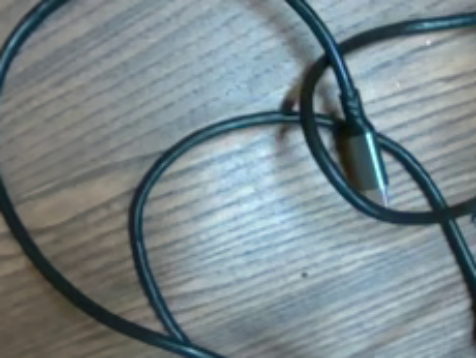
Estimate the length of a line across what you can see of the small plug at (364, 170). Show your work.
Actual size ≈ 3.1 cm
Edges: (352, 124), (373, 202)
Size in pixels = √((373 − 352)² + (202 − 124)²) = 81 px
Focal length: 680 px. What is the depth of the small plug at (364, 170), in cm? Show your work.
Distance = focal length × actual size / size in pixels = 680 × 3.1 / 81 = 26.0 cm
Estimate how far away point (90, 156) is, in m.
0.249
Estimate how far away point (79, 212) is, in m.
0.250
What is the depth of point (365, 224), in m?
0.254
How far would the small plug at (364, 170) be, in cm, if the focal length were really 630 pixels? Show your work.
Distance = focal length × actual size / size in pixels = 630 × 3.1 / 81 = 24.1 cm
